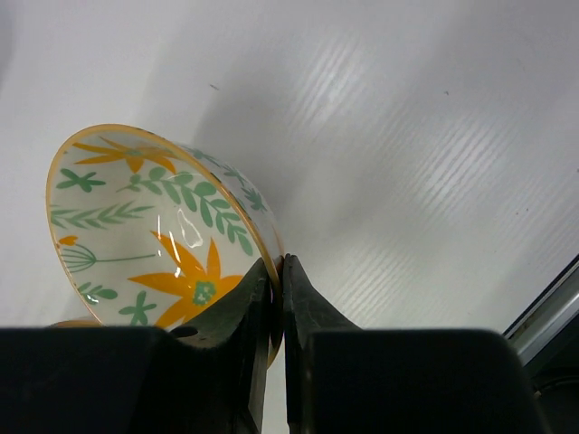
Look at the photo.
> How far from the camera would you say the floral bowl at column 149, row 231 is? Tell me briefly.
18.9 centimeters.
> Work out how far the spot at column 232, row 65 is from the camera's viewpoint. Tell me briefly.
22.2 centimeters, roughly.
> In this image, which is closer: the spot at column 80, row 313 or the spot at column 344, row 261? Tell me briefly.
Should be the spot at column 344, row 261.
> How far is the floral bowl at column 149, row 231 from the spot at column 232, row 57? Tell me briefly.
~11.8 centimeters
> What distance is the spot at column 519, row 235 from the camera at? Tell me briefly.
Depth: 21.4 centimeters.
